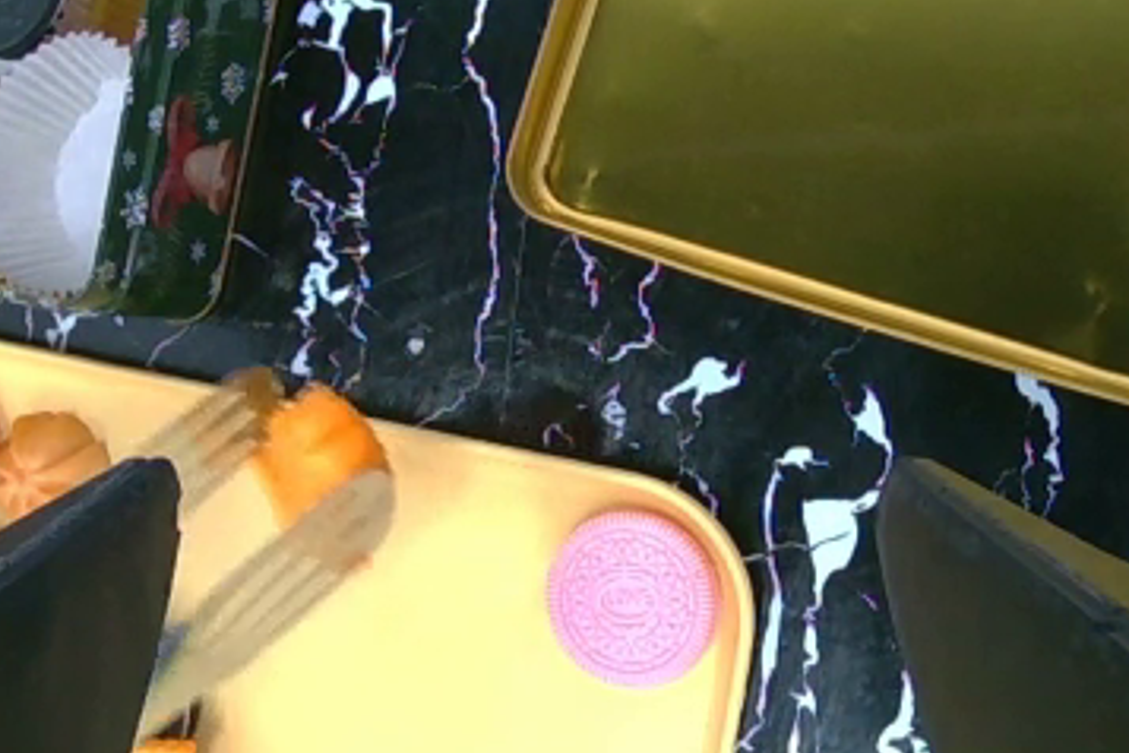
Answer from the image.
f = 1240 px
> Using the camera axes x right, y down, z forward, what are the x, y, z coordinates of the pink cookie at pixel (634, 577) in m?
(0.024, 0.062, 0.309)
